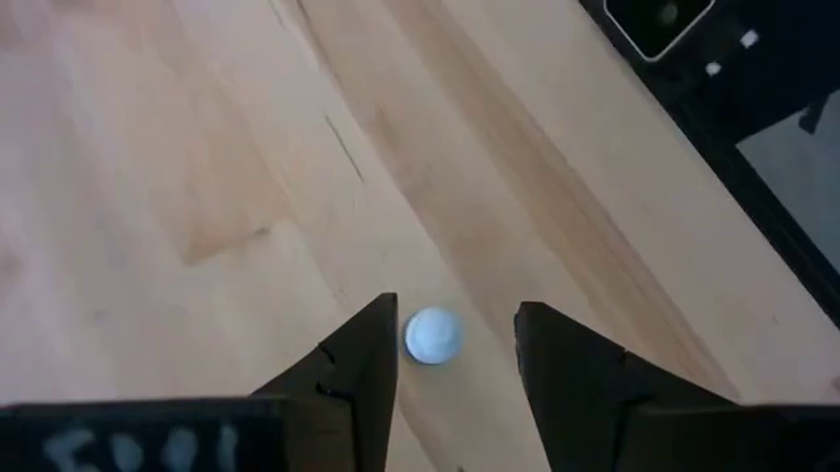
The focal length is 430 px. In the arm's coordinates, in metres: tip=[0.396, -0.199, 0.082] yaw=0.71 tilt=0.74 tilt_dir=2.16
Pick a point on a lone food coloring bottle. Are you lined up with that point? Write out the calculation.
Lone food coloring bottle: at (431, 336)
Spot straight below the gripper: (449, 329)
Error right in the picture ≈ -0.006 m
Error up in the picture ≈ -0.002 m
Picture right, in the arm's axes = (cos(yaw), sin(yaw)) = (cos(0.71), sin(0.71)) = (0.758, 0.652)
Picture up, in the arm's axes = (-sin(yaw), cos(yaw)) = (-0.652, 0.758)
Move = error right · picture right + error up · picture up = -0.006 · (0.758, 0.652) + (-0.002) · (-0.652, 0.758) = (-0.003, -0.005) m
New position = tip + move = (0.396, -0.199) + (-0.003, -0.005) = (0.393, -0.204) m
Length of the move = √((-0.003)² + (-0.005)²) = 0.006 m
Lined up (within 0.02 m)? 0.006 < 0.02, so yes
